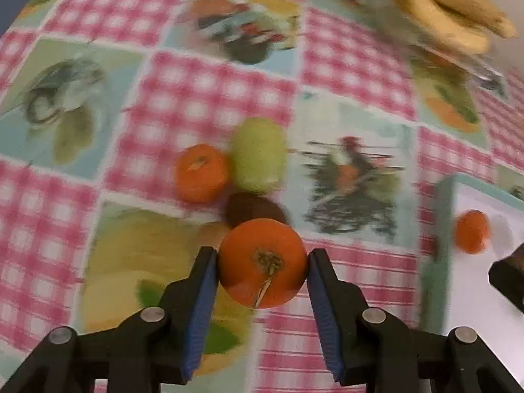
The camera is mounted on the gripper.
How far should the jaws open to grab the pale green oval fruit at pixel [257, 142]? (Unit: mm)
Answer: 35 mm.
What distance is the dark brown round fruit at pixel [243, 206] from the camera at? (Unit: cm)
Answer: 18.3 cm.
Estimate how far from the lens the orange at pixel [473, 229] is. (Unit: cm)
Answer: 21.5 cm.
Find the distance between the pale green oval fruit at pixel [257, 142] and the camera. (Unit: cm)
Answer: 19.0 cm.
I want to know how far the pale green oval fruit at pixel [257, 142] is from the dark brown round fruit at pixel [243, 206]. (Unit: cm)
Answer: 4.0 cm.
